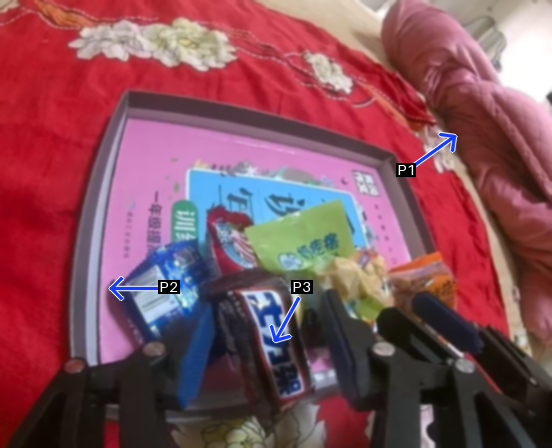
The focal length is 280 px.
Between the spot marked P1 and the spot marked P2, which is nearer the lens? The spot marked P2.
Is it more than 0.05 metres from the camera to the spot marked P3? Yes.
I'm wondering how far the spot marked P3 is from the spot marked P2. 0.100 metres.
